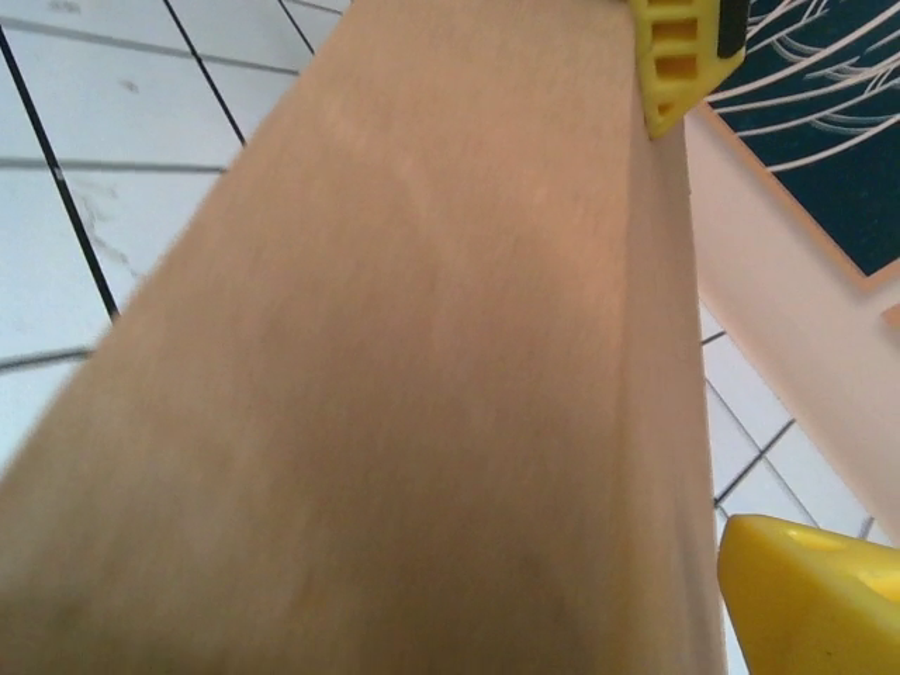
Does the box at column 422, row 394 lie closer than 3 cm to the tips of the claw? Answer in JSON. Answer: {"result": false}
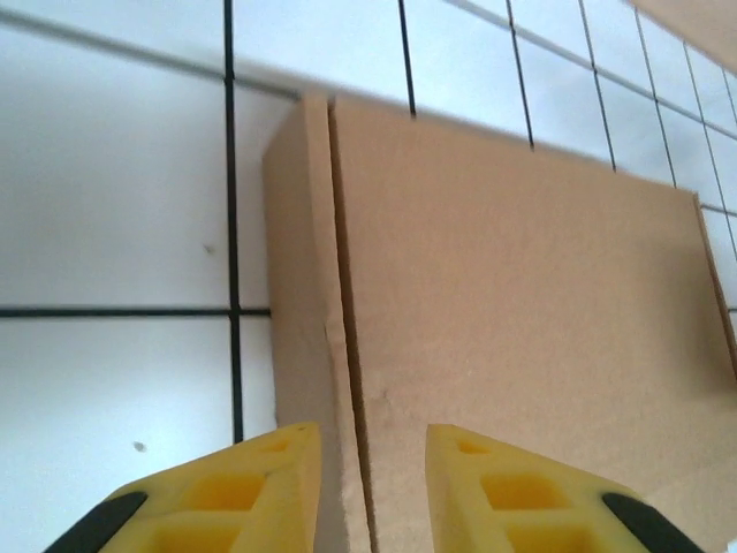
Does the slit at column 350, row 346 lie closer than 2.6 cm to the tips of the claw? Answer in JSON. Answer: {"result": false}
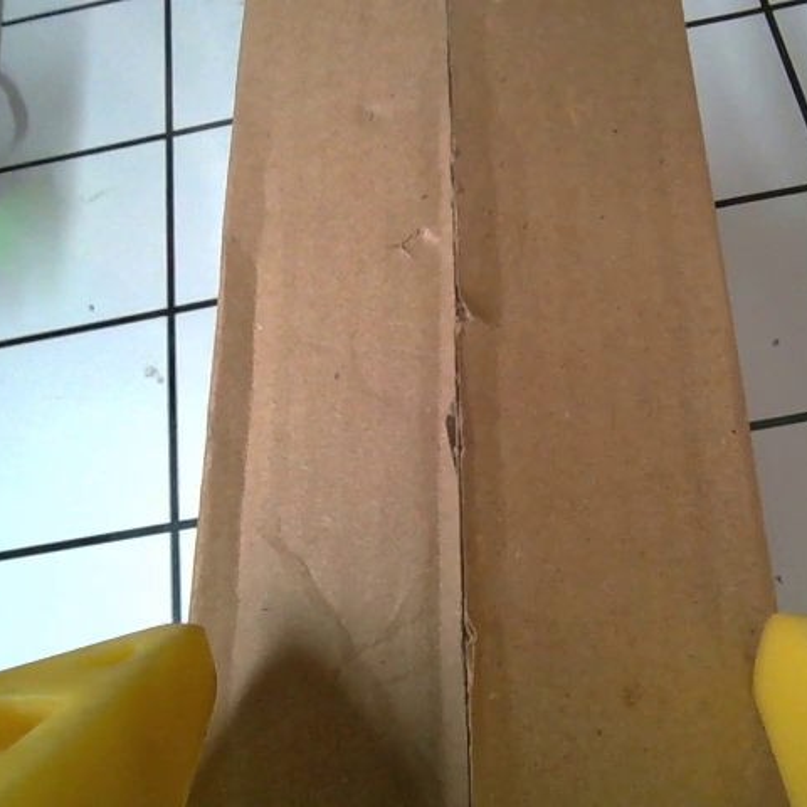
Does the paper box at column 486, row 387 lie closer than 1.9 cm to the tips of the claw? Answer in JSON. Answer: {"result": false}
